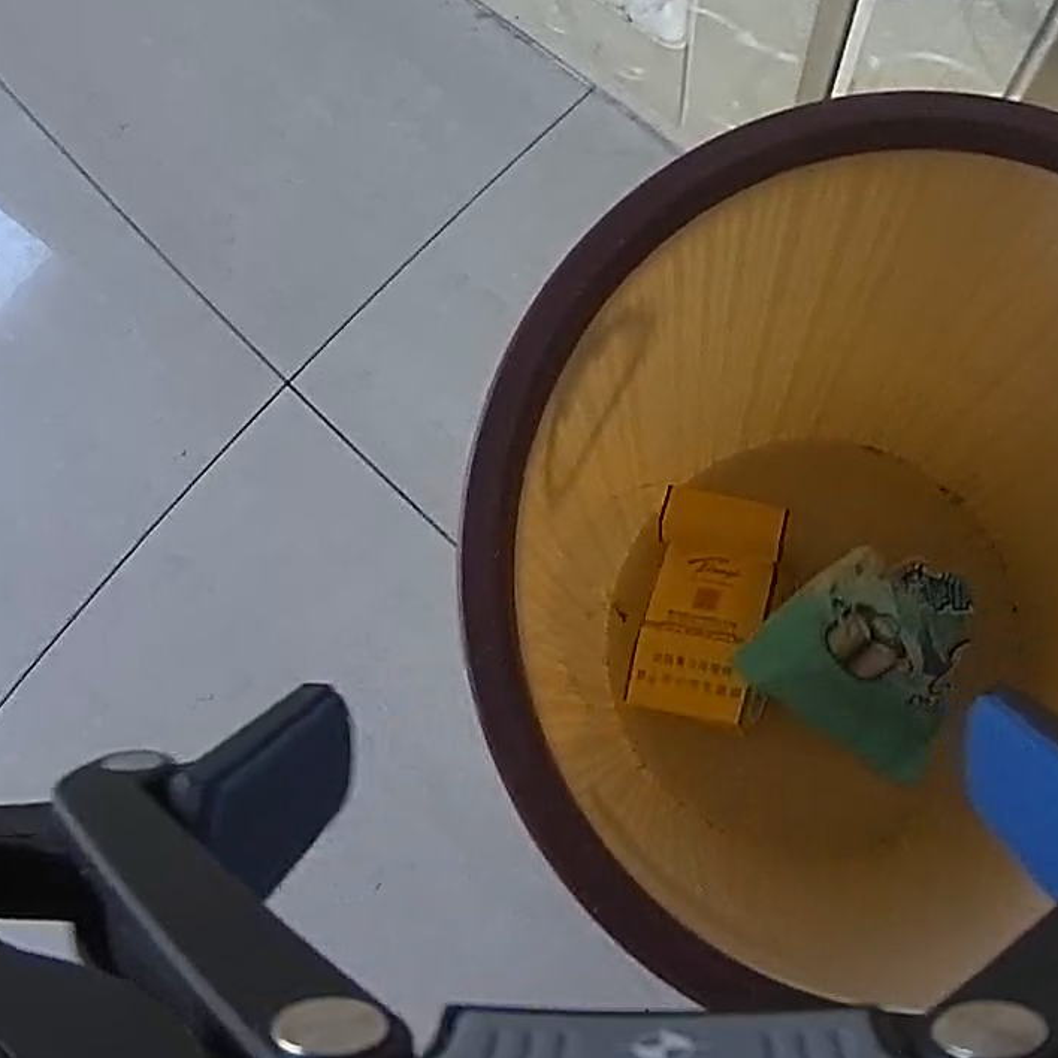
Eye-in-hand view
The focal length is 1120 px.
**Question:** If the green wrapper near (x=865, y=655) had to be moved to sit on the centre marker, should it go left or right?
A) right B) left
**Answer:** B) left

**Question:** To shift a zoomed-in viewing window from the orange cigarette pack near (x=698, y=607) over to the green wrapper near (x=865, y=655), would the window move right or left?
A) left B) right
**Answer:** B) right

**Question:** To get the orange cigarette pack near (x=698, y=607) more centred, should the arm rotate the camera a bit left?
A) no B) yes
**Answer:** A) no

